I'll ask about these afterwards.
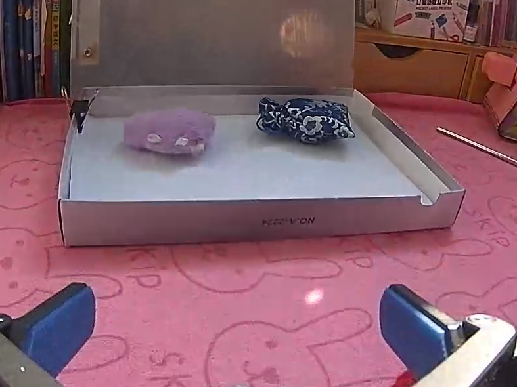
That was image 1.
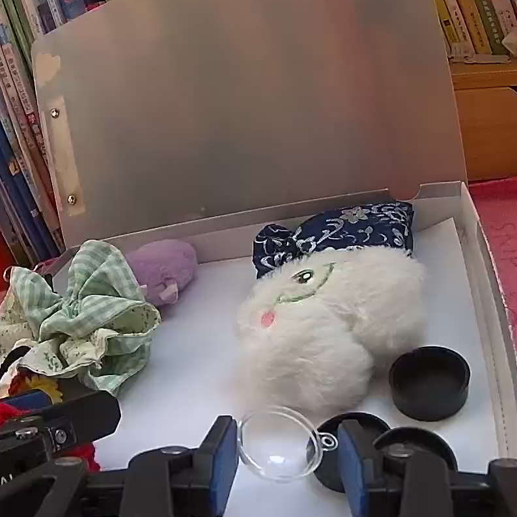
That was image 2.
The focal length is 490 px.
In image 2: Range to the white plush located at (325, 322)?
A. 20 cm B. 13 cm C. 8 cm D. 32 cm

A

